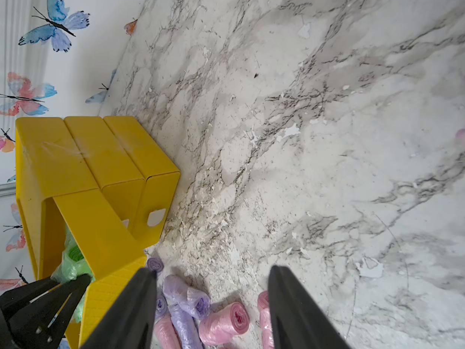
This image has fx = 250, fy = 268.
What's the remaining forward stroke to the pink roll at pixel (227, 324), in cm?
approximately 15.5 cm

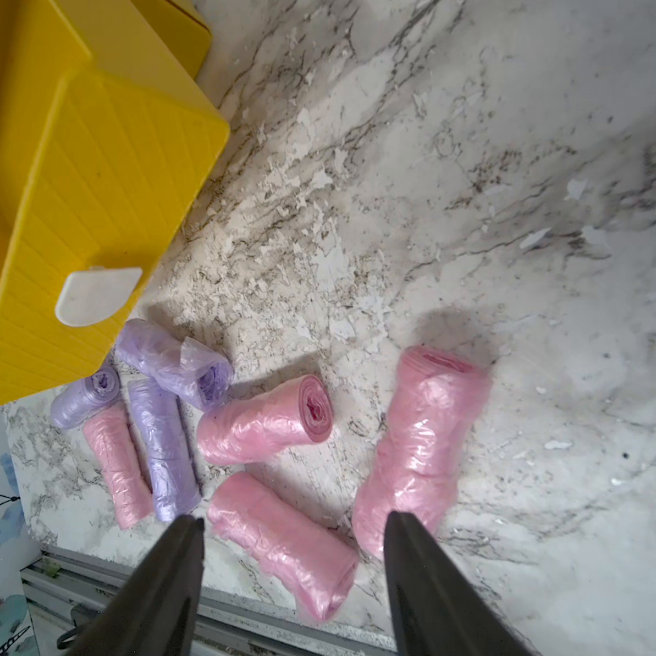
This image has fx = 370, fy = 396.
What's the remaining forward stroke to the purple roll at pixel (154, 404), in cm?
approximately 17.6 cm

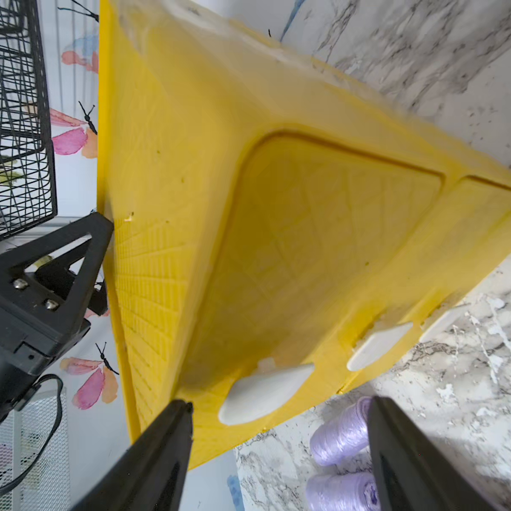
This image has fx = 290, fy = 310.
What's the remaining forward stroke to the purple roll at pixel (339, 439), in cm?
approximately 12.3 cm

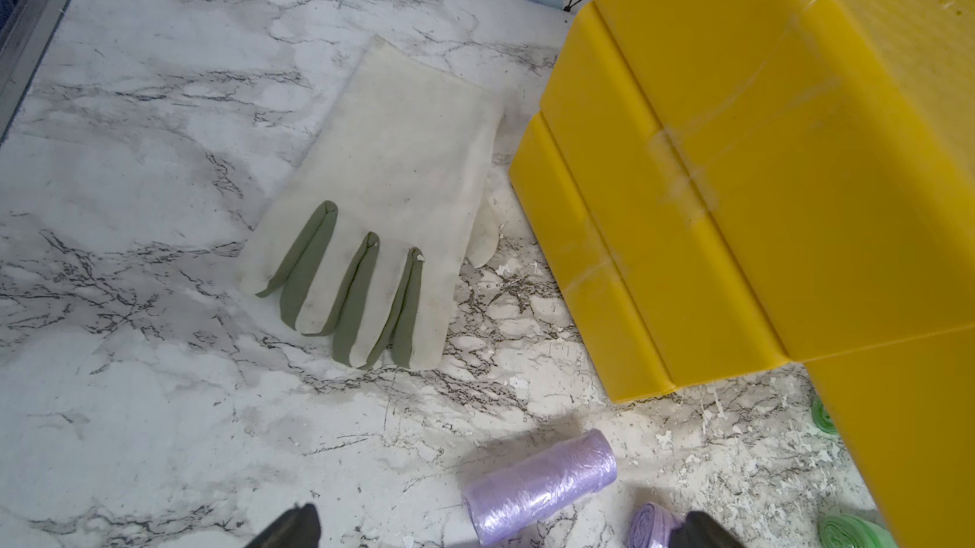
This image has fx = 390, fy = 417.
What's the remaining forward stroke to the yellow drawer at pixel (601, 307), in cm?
approximately 18.2 cm

